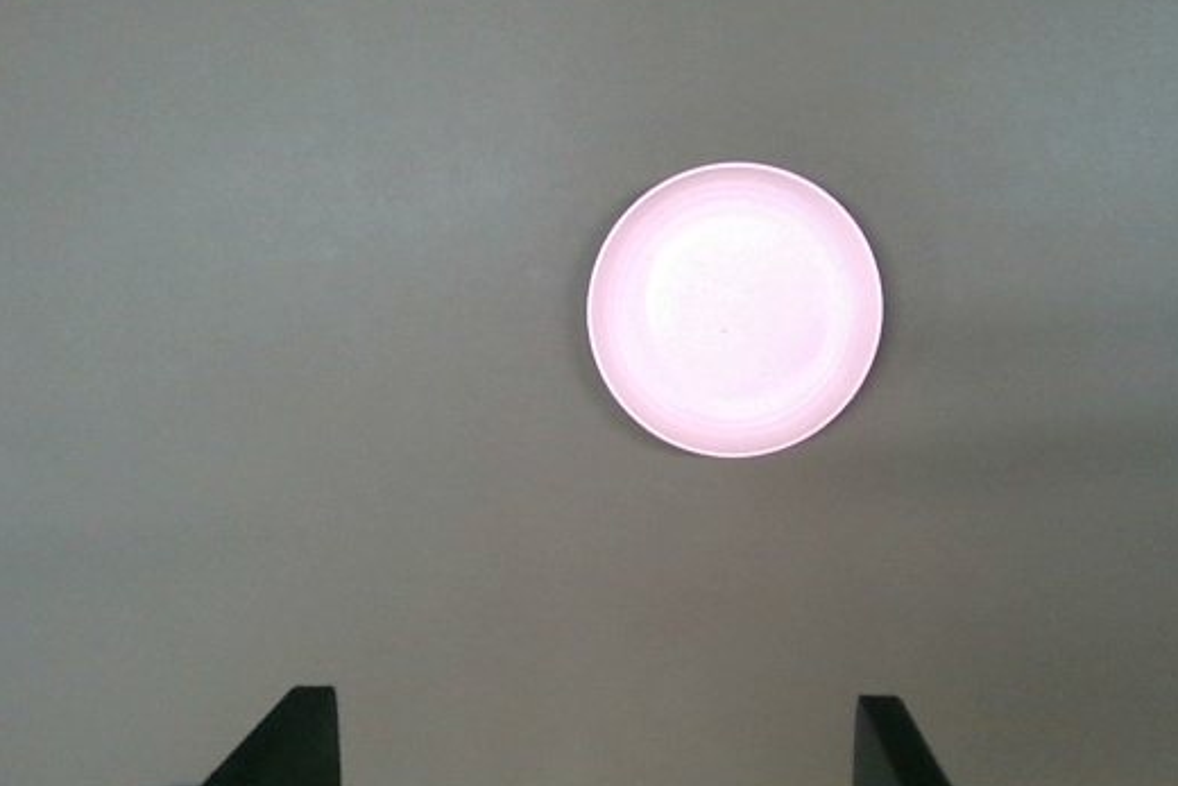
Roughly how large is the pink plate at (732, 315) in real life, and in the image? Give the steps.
Real size ~ 19.7 cm
Opposite edges: (630, 413), (839, 205)
Size in the image = sqrt((839 - 630)**2 + (413 - 205)**2) = 295 px
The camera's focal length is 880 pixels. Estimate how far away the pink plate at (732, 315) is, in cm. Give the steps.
Depth = focal length * real size / size in the image = 880 * 19.7 / 295 = 58.8 cm
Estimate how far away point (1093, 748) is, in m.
0.668
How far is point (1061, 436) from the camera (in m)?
0.625
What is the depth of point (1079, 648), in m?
0.654
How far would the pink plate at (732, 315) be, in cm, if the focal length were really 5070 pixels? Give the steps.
Depth = focal length * real size / size in the image = 5070 * 19.7 / 295 = 338.6 cm
